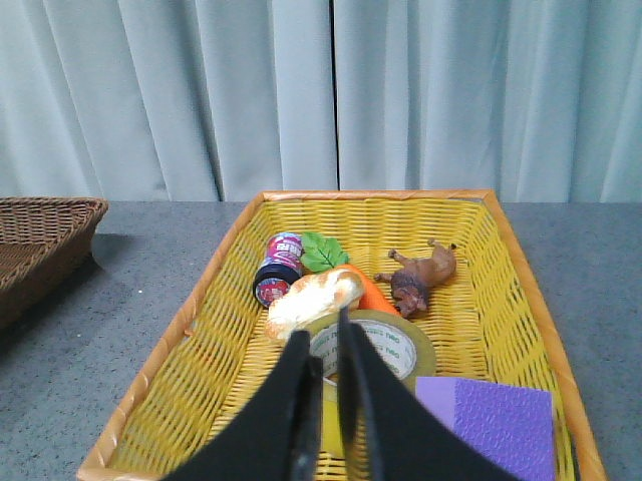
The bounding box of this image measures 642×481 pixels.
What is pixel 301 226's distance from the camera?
0.604 metres

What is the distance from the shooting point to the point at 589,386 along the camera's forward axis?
0.405 metres

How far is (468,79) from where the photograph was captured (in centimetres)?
66.3

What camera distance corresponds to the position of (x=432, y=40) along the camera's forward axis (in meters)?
0.634

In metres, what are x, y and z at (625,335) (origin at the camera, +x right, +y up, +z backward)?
(0.284, -0.098, -0.460)

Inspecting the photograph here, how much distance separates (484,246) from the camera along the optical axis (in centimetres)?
53.0

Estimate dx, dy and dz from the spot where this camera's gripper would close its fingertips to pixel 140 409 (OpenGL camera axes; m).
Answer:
(-0.121, -0.088, -0.215)

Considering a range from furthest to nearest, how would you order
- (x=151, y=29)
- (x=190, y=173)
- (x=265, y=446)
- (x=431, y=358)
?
1. (x=190, y=173)
2. (x=151, y=29)
3. (x=431, y=358)
4. (x=265, y=446)

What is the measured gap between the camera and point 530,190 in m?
0.724

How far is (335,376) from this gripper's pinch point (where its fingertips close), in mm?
311

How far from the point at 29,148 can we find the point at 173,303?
0.466m

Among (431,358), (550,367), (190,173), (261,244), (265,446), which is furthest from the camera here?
(190,173)

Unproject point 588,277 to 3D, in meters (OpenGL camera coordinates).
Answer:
(0.298, -0.053, -0.549)

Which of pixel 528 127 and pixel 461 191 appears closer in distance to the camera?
pixel 461 191

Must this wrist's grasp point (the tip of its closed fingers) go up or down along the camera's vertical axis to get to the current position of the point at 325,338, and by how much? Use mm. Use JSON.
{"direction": "down", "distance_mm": 57}

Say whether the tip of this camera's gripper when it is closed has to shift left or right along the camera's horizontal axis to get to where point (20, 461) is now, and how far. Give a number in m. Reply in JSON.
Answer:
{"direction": "left", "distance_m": 0.225}

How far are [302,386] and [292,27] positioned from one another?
641 millimetres

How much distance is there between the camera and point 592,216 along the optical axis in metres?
0.679

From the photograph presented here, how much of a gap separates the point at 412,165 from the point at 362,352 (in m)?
0.666

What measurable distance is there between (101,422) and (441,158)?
53.9cm

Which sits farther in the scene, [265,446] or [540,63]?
[540,63]

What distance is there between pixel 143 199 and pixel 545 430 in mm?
705

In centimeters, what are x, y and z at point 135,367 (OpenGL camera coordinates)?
(-16.7, -12.8, -45.8)

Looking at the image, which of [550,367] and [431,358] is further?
[431,358]

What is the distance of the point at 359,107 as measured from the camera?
69.6 cm

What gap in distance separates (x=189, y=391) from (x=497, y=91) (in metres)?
0.547

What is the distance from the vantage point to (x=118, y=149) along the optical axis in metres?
0.785
